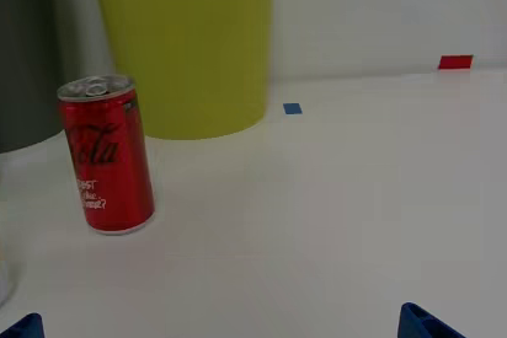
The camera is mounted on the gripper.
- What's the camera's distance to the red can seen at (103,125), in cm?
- Approx. 31.1 centimetres
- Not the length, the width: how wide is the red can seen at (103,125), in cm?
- Approx. 4.9 centimetres
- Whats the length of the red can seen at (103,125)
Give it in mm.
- Approx. 113 millimetres
